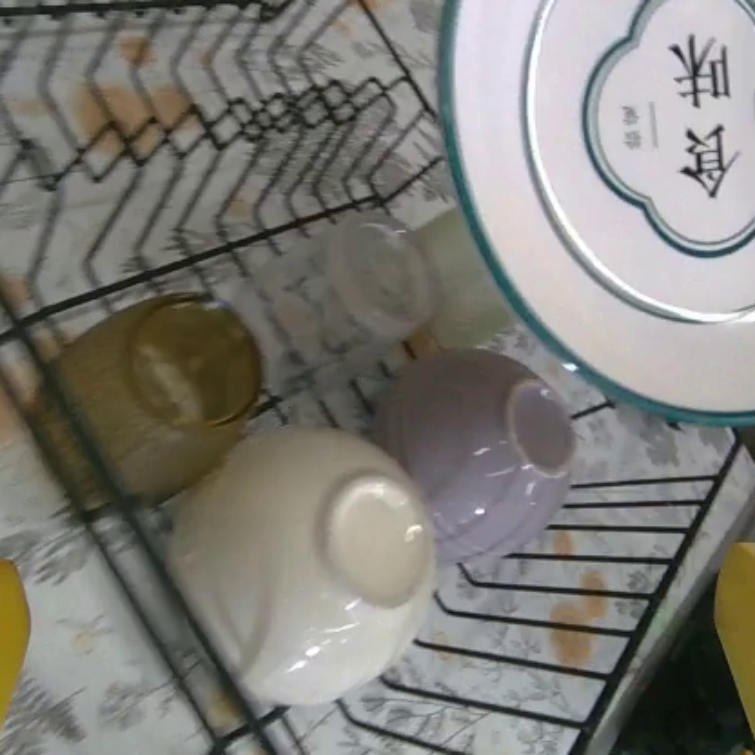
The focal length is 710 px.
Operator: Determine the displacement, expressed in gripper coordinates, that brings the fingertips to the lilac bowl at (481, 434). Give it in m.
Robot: 0.058 right, then 0.117 down, then 0.206 forward
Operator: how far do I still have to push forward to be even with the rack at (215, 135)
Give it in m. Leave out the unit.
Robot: 0.355
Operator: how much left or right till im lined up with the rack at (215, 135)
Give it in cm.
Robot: 8.4 left
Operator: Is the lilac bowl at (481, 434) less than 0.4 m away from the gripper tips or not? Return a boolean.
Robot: True
